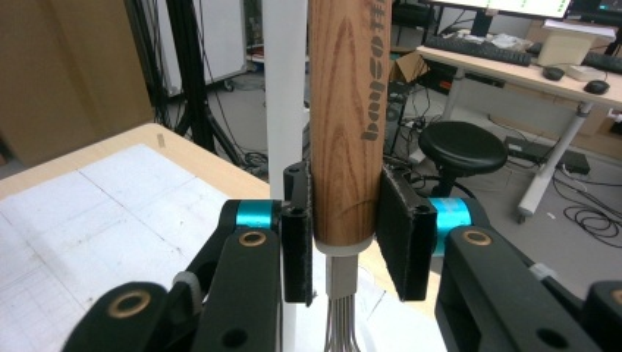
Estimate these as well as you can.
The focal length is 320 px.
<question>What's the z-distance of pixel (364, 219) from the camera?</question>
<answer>0.10m</answer>
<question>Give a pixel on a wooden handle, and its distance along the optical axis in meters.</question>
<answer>(344, 116), 0.09m</answer>
